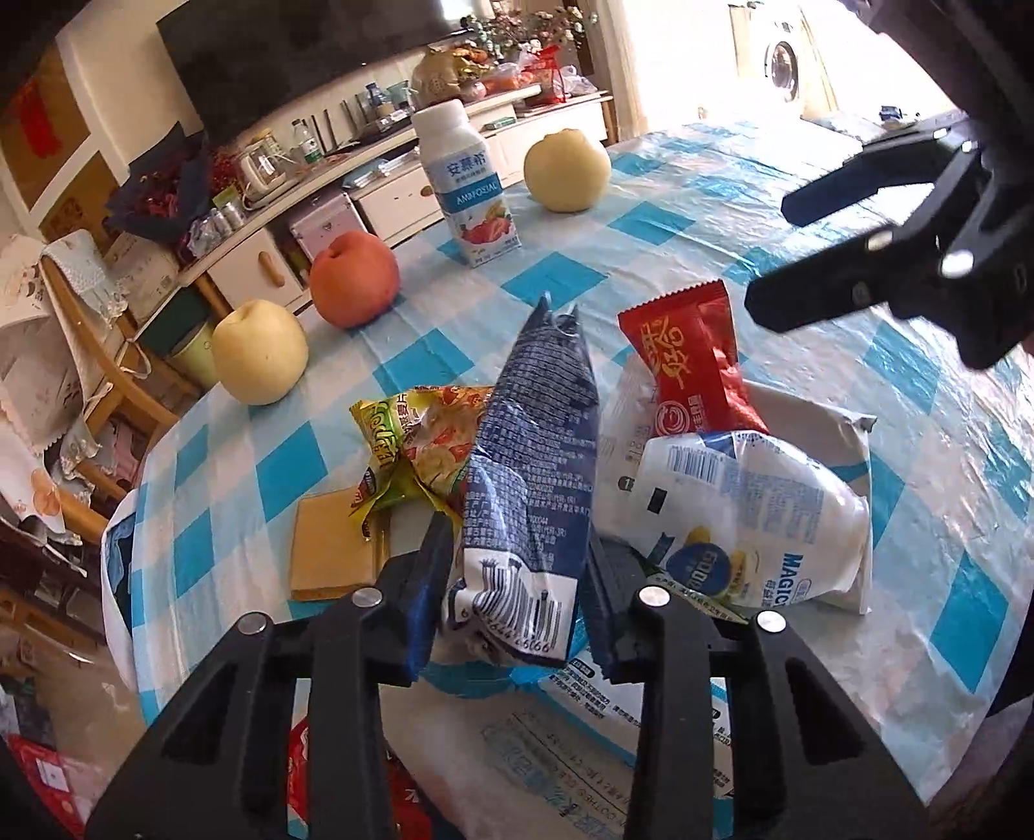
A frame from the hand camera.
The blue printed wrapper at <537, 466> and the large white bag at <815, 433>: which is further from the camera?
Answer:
When the blue printed wrapper at <537, 466> and the large white bag at <815, 433> are compared by camera distance, the farther is the large white bag.
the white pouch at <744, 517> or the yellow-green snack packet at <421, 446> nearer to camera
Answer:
When the white pouch at <744, 517> and the yellow-green snack packet at <421, 446> are compared by distance to the camera, the closer is the white pouch.
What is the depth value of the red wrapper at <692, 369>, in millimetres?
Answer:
Measured from the camera, the red wrapper at <692, 369> is 147 mm away.
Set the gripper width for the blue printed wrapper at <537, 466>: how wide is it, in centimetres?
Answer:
The blue printed wrapper at <537, 466> measures 3.5 cm across.
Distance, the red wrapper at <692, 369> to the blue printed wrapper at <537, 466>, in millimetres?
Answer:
The red wrapper at <692, 369> and the blue printed wrapper at <537, 466> are 84 mm apart.
